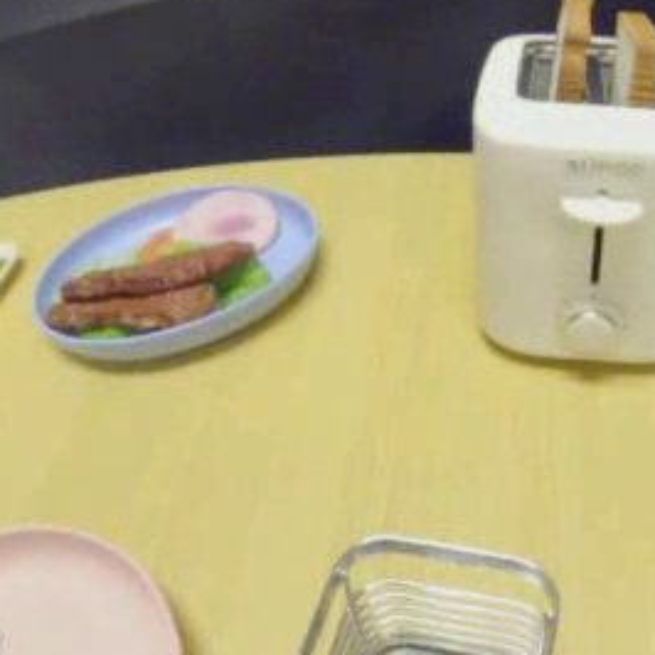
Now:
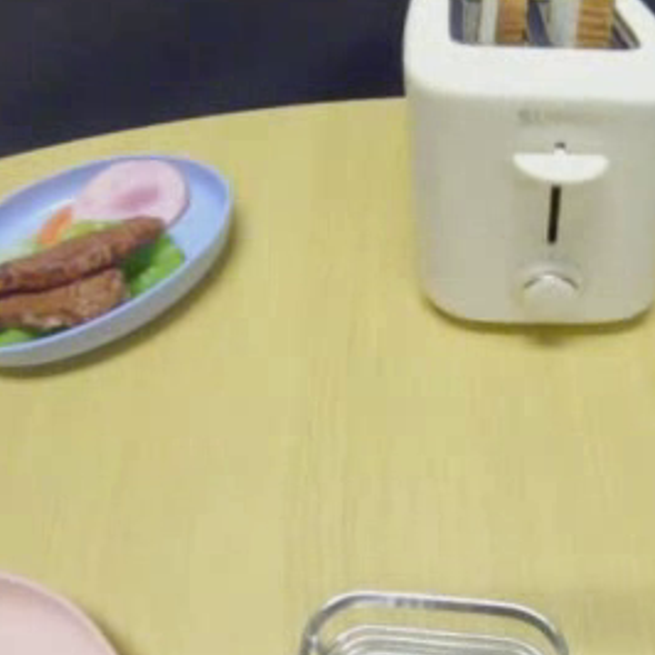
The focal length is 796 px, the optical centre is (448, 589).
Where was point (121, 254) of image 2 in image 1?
[215, 271]
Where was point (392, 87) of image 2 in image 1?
[464, 138]
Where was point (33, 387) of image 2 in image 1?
[121, 381]
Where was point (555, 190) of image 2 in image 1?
[597, 233]
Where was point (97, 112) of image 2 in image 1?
[201, 144]
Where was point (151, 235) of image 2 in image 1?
[242, 257]
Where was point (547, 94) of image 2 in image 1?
[595, 146]
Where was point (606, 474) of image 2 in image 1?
[632, 497]
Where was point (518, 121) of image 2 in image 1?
[567, 169]
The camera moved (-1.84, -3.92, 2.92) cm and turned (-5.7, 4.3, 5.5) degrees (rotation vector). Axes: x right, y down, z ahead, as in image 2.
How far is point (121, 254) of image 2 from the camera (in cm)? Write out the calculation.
Match in image 1: (215, 271)
Lens distortion: too large to triangulate
Depth by eye ≈ 39.6 cm
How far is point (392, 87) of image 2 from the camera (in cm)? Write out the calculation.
Match in image 1: (464, 138)
Lens distortion: too large to triangulate
Depth by eye ≈ 58.1 cm
